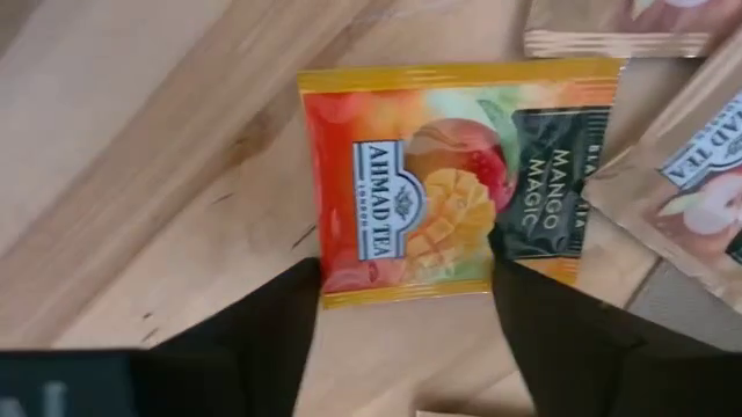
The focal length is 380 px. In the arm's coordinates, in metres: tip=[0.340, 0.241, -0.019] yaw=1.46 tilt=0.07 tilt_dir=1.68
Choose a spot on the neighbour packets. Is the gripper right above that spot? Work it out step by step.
Neighbour packets: pixel (684, 184)
Where the gripper would land: (408, 277)
Offset right in the picture ~ 0.065 m
Offset up in the picture ~ 0.029 m
Picture right, in the arm's axes = (cos(yaw), sin(yaw)) = (cos(1.46), sin(1.46)) = (0.111, 0.994)
Picture up, in the arm's axes = (-sin(yaw), cos(yaw)) = (-0.994, 0.111)
Move = offset right * picture right + offset up * picture up = 0.065 * (0.111, 0.994) + 0.029 * (-0.994, 0.111) = (-0.022, 0.068) m
Target = tip + move = (0.340, 0.241) + (-0.022, 0.068) = (0.318, 0.309) m
Length of the move = sqrt((-0.022)**2 + 0.068**2) = 0.071 m
Lined up (within 0.02 m)? 0.071 >= 0.02, so no
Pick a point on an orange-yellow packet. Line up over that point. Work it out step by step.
Orange-yellow packet: pixel (452, 180)
Where the gripper would land: (408, 277)
Offset right in the picture ~ 0.007 m
Offset up in the picture ~ 0.032 m
Picture right, in the arm's axes = (cos(yaw), sin(yaw)) = (cos(1.46), sin(1.46)) = (0.111, 0.994)
Picture up, in the arm's axes = (-sin(yaw), cos(yaw)) = (-0.994, 0.111)
Move = offset right * picture right + offset up * picture up = 0.007 * (0.111, 0.994) + 0.032 * (-0.994, 0.111) = (-0.031, 0.011) m
Target = tip + move = (0.340, 0.241) + (-0.031, 0.011) = (0.309, 0.252) m
Length of the move = sqrt((-0.031)**2 + 0.011**2) = 0.033 m
Already lined up (within 0.02 m)? 0.033 >= 0.02, so no
